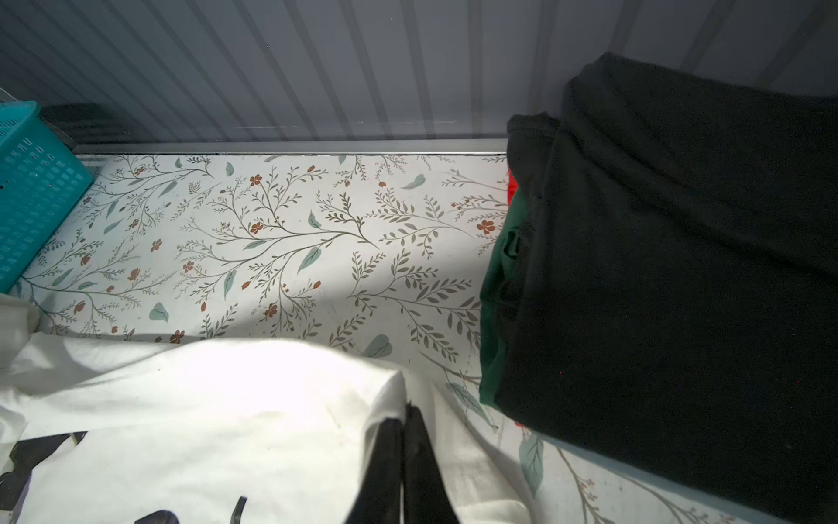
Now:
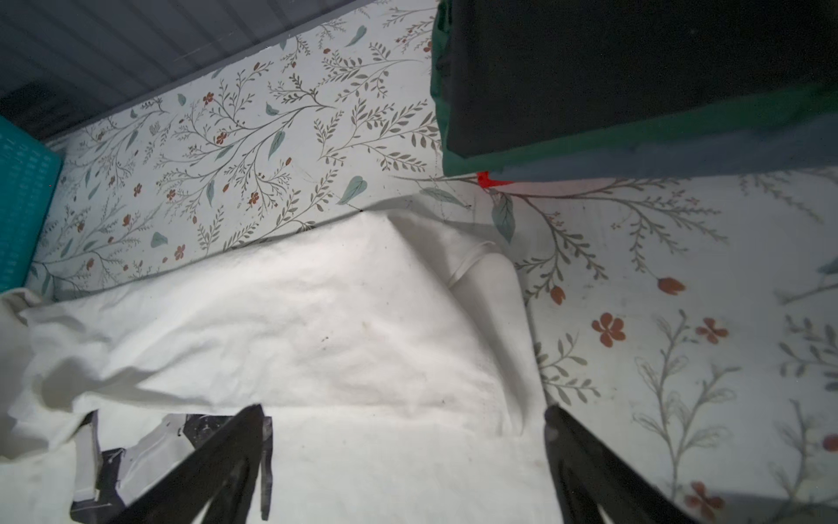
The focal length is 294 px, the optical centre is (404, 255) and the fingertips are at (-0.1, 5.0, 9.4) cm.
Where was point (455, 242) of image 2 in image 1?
[480, 469]
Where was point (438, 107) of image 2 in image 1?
[486, 312]
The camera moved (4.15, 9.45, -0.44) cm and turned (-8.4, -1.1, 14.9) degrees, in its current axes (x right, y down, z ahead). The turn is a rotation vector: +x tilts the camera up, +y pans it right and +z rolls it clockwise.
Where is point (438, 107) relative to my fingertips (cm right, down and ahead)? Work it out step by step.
Same point in image 1: (486, 312)
Lens distortion: small, but non-square pixels can throw off triangulation
Depth by eye ~ 21.7 cm
Right of the camera ~ 2.6 cm
Down from the camera ~ -10.3 cm
Offset = (right, down, depth) - fingertips = (2.6, -10.3, 21.7) - (-0.1, 5.0, 9.4) = (2.7, -15.3, 12.3) cm
Is that point where the fingertips would close? no
